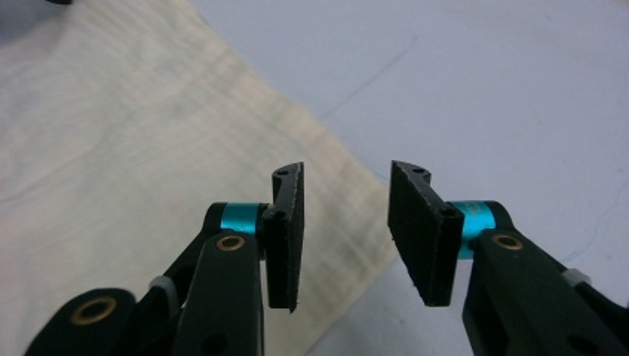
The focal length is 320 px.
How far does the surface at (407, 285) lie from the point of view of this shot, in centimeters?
13 centimeters.
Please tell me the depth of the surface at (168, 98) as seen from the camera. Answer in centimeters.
I'd say 19 centimeters.
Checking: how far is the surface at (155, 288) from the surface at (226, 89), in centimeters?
It comes to 15 centimeters.
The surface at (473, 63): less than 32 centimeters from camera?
yes
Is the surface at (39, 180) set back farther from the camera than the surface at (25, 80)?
no
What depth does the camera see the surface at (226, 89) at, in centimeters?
Maybe 19 centimeters.
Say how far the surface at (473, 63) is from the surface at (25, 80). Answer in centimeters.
It comes to 29 centimeters.
